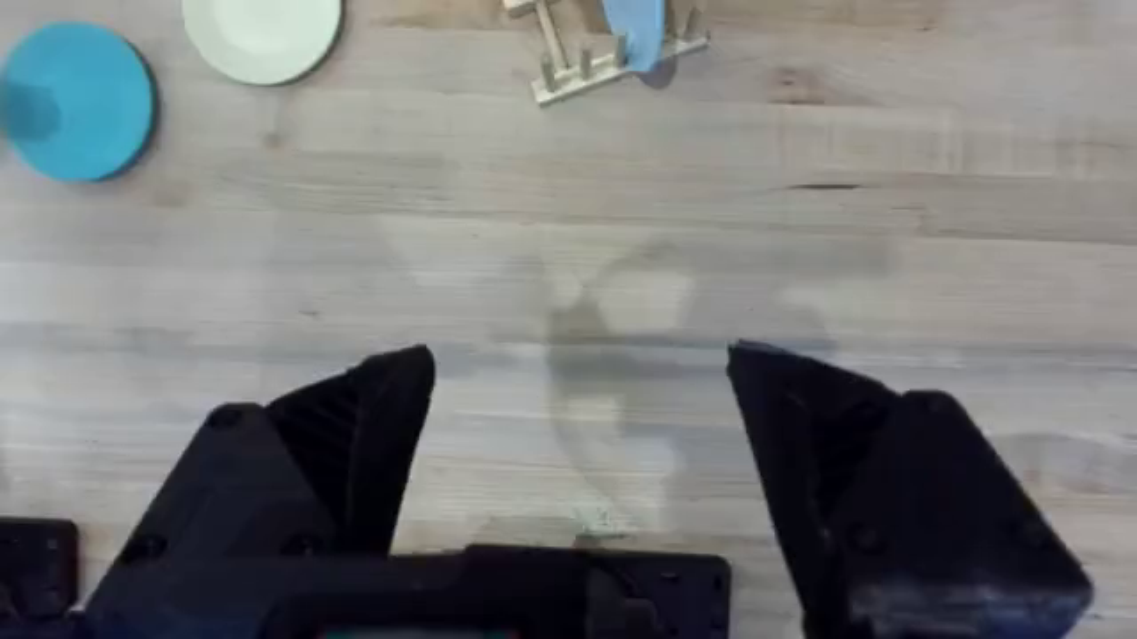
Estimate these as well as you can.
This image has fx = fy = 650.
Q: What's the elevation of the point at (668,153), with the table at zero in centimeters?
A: 0.0cm
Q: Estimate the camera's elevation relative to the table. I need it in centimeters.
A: 47.9cm
